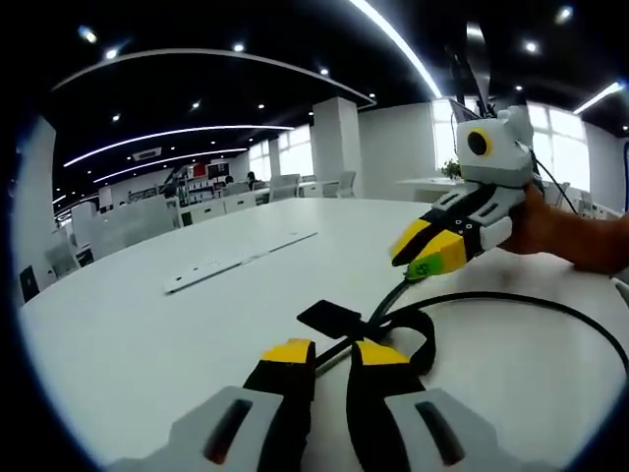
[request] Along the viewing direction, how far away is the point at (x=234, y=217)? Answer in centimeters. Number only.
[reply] 76.9
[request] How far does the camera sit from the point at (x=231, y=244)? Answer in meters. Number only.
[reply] 0.410
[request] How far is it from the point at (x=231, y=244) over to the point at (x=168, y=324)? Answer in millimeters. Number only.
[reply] 267
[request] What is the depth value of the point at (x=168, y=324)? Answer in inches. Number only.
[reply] 6.3
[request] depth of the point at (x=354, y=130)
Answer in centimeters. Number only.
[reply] 424.3
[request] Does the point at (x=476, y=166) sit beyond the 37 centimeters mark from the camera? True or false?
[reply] False.
